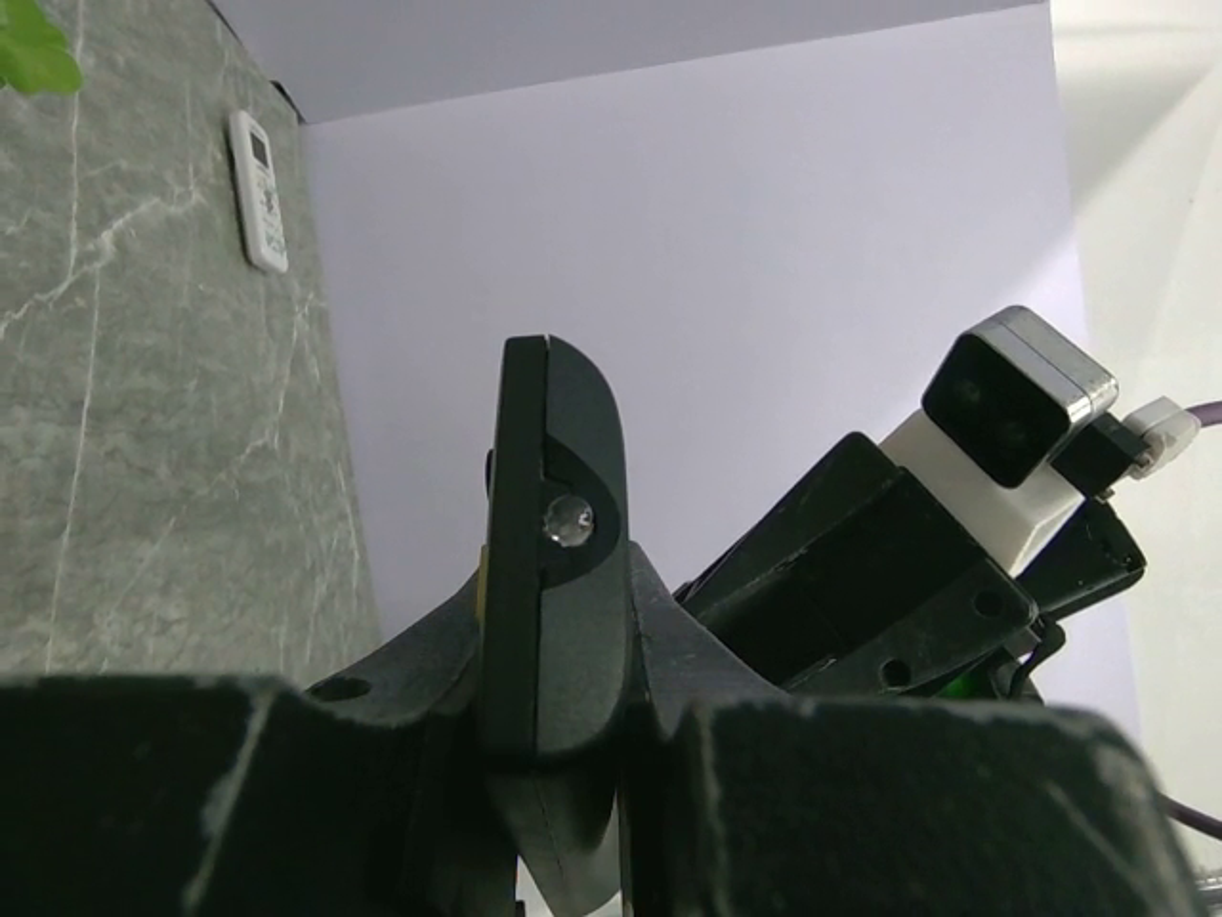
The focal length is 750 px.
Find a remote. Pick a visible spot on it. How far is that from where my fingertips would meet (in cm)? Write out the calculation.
Where the fingertips would meet: at (578, 552), depth ≈ 14.9 cm
Remote: at (249, 138), depth ≈ 62.8 cm
Ahead = object depth - fingertip depth = 62.8 - 14.9 = 47.9 cm
Right of the fingertips ≈ -29.9 cm
Down from the fingertips ≈ -29.3 cm
Total distance = √(ahead² + right² + down²) = √(47.9² + (-29.9)² + (-29.3)²) = 63.6 cm
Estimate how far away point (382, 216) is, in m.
0.86
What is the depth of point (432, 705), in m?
0.07
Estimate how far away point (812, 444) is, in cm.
85.7
